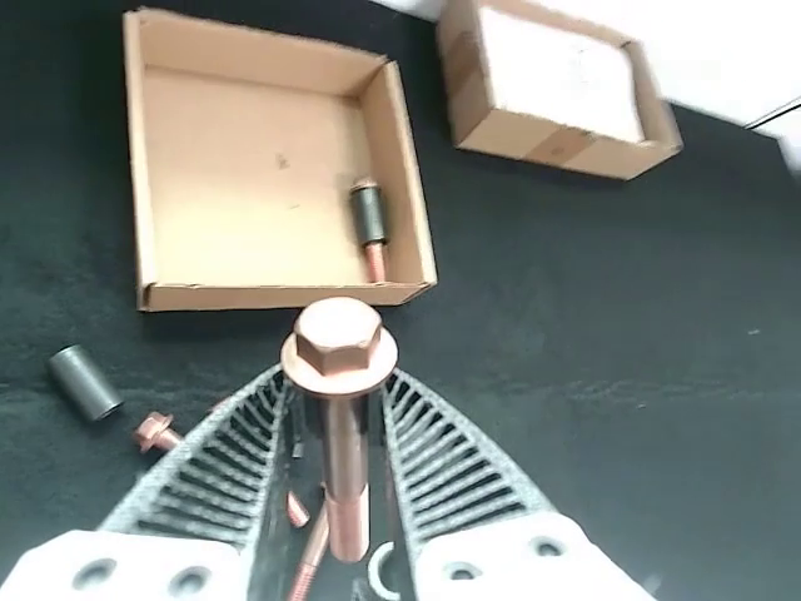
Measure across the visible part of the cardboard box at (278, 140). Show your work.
Real size ≈ 14.9 cm
Opposite edges: (273, 33), (288, 307)
Size in the image = √((288 - 273)² + (307 - 33)²) = 274 px
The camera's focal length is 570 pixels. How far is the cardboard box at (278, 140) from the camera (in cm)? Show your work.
Distance = focal length × real size / size in the image = 570 × 14.9 / 274 = 31.0 cm
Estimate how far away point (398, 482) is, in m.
0.093
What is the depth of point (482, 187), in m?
0.415
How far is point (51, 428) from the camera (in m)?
0.251
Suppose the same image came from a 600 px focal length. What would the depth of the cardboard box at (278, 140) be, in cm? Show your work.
Distance = focal length × real size / size in the image = 600 × 14.9 / 274 = 32.6 cm
